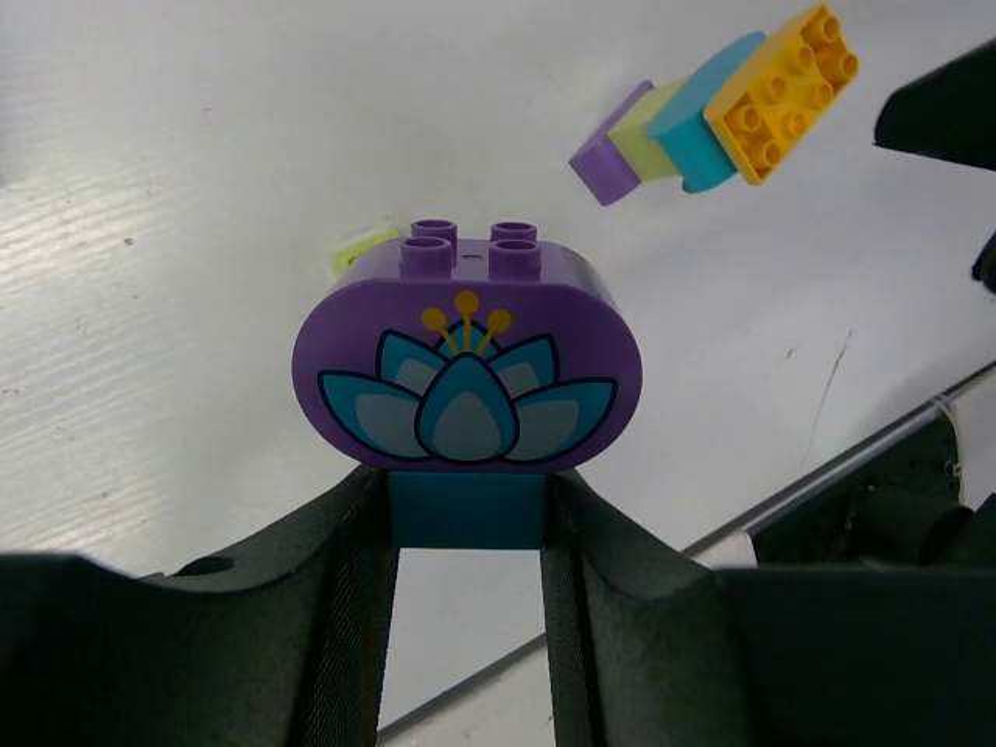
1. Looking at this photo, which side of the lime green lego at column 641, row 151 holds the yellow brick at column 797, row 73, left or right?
Right
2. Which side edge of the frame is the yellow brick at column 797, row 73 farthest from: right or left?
Left
